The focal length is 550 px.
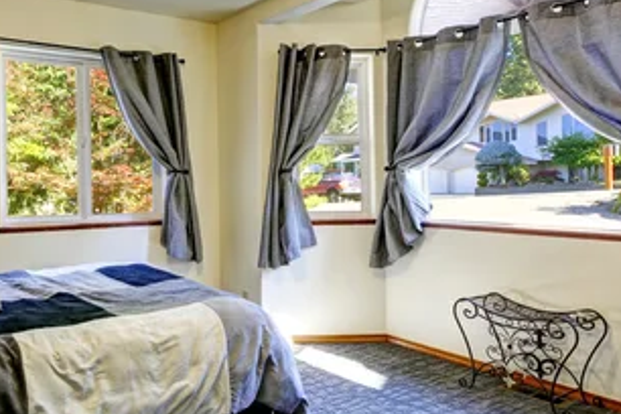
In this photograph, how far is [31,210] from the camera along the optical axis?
3.68 m

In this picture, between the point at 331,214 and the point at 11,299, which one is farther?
the point at 331,214

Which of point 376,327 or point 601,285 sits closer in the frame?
point 601,285

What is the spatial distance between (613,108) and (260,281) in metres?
2.44

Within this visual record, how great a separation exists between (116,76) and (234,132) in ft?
3.42

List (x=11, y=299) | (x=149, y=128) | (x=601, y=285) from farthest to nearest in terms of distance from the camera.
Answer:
(x=149, y=128) > (x=601, y=285) > (x=11, y=299)

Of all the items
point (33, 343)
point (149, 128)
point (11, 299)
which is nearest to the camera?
point (33, 343)

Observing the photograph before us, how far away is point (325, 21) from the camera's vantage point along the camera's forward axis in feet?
14.0

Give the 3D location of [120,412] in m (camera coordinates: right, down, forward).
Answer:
(-0.67, 0.72, 1.88)

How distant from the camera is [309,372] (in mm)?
3668

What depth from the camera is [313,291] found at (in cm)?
433

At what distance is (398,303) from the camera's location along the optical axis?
4.35 m

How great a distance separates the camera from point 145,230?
418 centimetres

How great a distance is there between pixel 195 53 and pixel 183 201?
49.9 inches

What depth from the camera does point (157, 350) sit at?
2.01 m

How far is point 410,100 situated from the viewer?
4.10m

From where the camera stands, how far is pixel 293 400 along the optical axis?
2.36 metres

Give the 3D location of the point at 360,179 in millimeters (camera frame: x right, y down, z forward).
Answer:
(347, -220, 4431)

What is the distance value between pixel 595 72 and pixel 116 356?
286 cm

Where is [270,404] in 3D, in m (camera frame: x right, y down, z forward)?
(-0.18, 0.81, 2.31)

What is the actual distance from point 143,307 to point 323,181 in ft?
7.77

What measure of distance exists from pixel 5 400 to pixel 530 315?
2.79 metres

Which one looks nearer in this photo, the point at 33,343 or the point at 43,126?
the point at 33,343
